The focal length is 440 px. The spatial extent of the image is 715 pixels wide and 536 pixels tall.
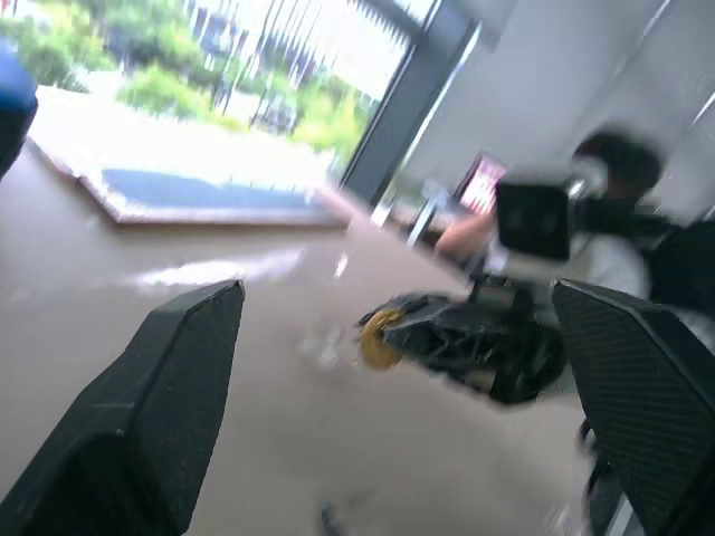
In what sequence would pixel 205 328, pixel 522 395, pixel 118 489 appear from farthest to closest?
pixel 522 395 → pixel 205 328 → pixel 118 489

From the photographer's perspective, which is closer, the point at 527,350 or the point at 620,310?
the point at 620,310

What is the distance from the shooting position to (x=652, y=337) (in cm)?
6.9

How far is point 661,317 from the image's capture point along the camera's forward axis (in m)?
0.073

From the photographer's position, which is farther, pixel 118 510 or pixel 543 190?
pixel 543 190

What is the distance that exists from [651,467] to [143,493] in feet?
0.250

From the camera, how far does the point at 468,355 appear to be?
196mm

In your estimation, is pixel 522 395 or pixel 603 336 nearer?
pixel 603 336

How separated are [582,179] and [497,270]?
5.8 cm

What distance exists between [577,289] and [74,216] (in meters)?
0.428

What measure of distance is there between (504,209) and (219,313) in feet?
0.565

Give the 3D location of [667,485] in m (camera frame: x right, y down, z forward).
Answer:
(0.046, 0.032, 0.064)

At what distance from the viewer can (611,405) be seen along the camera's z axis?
0.079 metres

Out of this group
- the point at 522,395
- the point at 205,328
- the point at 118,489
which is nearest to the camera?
the point at 118,489

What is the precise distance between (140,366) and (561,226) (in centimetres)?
19.2

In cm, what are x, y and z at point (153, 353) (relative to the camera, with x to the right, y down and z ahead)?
(-3.0, 1.3, 6.4)

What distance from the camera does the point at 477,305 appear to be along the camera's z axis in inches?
8.62

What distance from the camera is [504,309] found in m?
0.214

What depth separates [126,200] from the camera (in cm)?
43.6

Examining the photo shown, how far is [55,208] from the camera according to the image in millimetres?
385

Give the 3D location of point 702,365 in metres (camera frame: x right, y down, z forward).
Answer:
(0.050, 0.014, 0.064)

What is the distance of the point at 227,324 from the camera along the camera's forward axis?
9.3cm

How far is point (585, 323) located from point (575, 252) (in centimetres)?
13.3
